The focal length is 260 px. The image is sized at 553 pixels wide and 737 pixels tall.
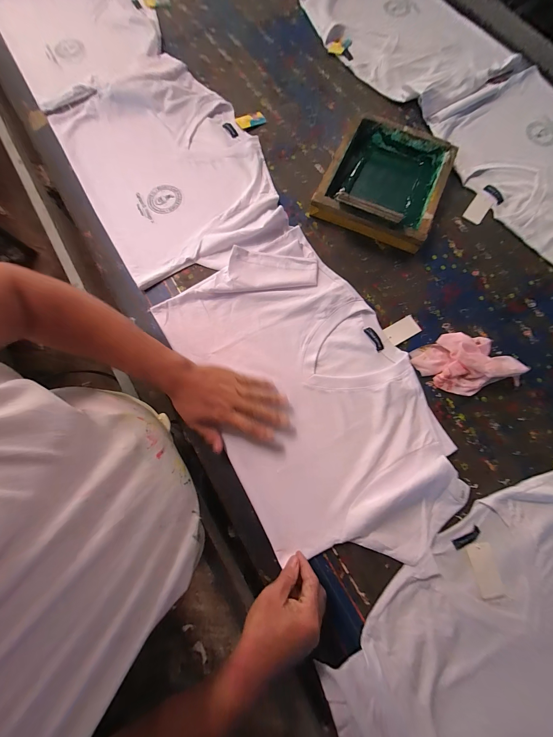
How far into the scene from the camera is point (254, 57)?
0.663m

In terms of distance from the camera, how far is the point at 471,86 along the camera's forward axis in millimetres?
618

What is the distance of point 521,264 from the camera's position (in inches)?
21.38

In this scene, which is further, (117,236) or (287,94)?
(287,94)

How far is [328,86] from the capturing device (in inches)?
25.31

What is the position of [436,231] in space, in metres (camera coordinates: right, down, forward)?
(0.342, -0.294, 0.555)

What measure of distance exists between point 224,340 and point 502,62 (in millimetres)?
1001

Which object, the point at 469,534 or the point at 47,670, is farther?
the point at 469,534

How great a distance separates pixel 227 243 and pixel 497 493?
666 mm

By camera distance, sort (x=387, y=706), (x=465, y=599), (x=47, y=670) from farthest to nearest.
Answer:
(x=465, y=599) → (x=387, y=706) → (x=47, y=670)

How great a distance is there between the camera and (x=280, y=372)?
1.555 ft

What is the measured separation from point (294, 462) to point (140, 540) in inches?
9.76

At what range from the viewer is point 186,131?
614 mm

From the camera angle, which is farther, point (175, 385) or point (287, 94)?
point (287, 94)

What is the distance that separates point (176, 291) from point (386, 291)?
422 millimetres

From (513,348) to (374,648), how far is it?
56.1cm

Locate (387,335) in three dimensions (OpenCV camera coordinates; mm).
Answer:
(214, -63, 497)

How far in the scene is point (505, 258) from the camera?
21.44 inches

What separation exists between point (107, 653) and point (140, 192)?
0.725 m

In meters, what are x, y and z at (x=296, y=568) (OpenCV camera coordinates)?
(0.030, 0.291, 0.376)

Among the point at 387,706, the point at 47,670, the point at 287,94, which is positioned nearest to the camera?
the point at 47,670

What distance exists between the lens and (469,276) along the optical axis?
53.5 centimetres

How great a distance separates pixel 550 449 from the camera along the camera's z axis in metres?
0.463
